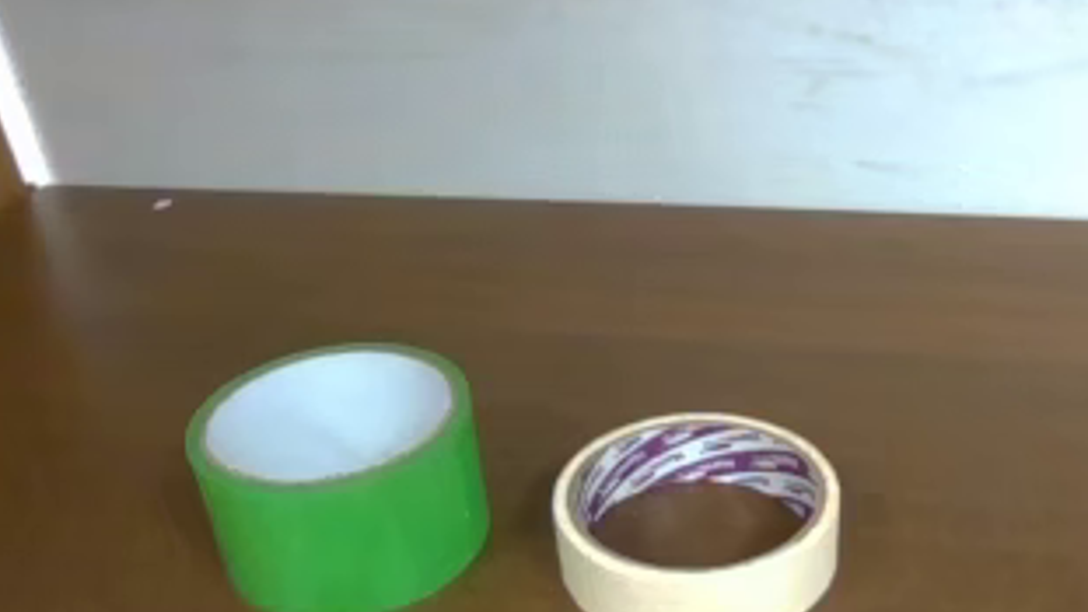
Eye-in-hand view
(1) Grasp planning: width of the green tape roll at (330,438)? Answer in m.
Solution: 0.083
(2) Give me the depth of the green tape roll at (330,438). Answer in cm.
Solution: 39.4
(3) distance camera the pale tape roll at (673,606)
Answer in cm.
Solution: 32.9
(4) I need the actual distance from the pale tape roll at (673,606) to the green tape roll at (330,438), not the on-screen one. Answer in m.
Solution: 0.144
